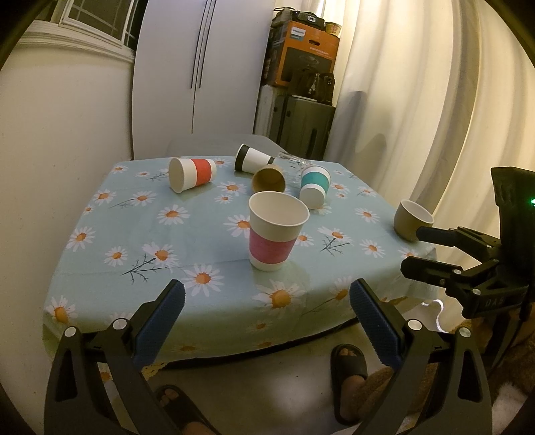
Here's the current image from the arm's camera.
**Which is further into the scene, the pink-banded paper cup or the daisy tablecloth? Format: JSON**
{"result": "daisy tablecloth"}

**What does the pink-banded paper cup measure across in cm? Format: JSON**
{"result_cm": 6.1}

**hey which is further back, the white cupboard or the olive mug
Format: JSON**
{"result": "white cupboard"}

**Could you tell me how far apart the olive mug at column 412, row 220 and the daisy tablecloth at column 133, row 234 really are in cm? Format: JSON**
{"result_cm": 53.9}

